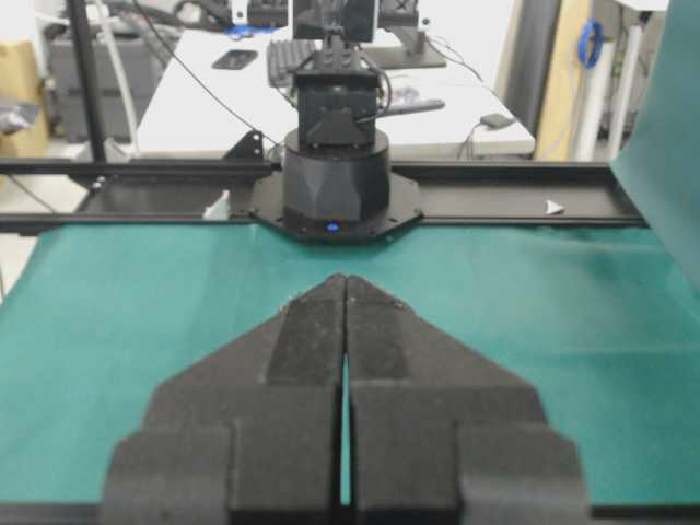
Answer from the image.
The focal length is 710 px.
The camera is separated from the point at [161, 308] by 66.1 cm.
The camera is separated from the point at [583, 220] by 82.2 cm.
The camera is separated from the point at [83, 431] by 52.5 cm.
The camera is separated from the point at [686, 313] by 67.0 cm.
